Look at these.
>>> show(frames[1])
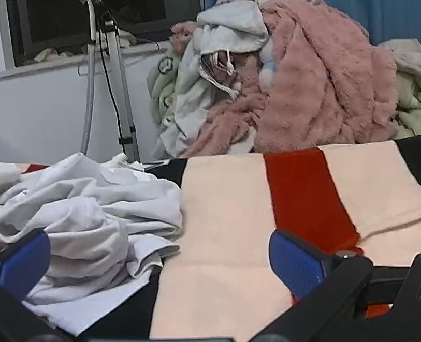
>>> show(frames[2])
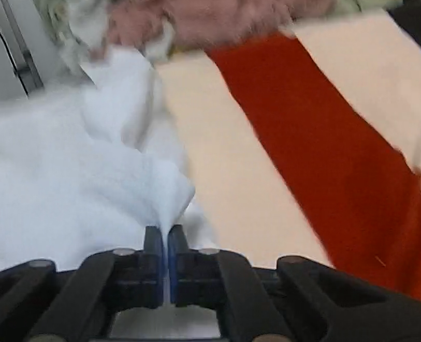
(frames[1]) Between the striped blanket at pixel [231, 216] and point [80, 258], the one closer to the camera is point [80, 258].
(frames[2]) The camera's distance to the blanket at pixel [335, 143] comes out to 0.26 m.
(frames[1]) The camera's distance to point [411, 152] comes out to 0.52 m.
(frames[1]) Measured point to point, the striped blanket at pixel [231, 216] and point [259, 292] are 0.14 m apart.
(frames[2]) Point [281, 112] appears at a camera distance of 0.29 m.
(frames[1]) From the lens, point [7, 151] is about 1.69 m away.
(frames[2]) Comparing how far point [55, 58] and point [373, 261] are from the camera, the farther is point [55, 58].
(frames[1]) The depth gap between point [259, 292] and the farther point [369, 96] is 0.76 m.
